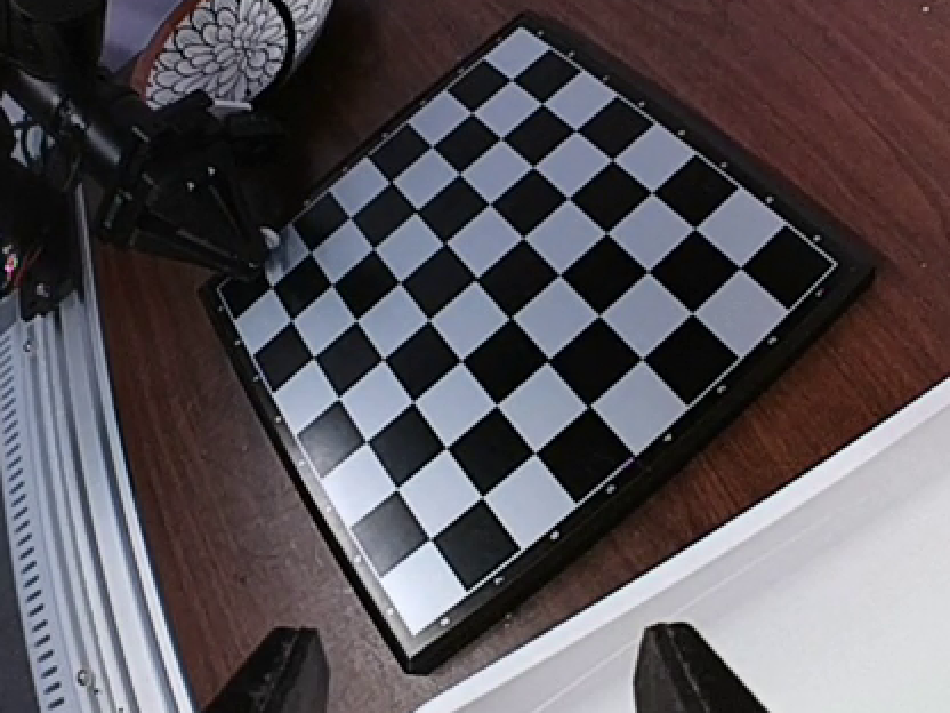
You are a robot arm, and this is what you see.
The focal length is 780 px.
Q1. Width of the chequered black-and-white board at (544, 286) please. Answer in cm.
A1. 28.1

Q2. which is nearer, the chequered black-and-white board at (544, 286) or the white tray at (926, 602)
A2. white tray

